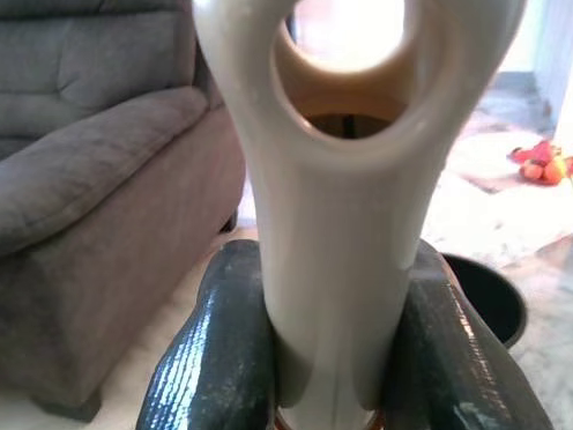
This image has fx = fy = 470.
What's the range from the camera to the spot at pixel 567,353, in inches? I'd say 41.4 in.
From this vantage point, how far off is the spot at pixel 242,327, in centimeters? Estimated at 6.6 cm.
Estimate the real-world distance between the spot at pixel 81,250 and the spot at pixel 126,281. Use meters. Straight line: 0.135 m.
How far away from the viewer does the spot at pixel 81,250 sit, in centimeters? 83.8 cm.
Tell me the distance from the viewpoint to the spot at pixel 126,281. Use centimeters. Close to 94.5 cm.
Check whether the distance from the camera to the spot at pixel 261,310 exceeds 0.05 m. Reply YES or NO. YES
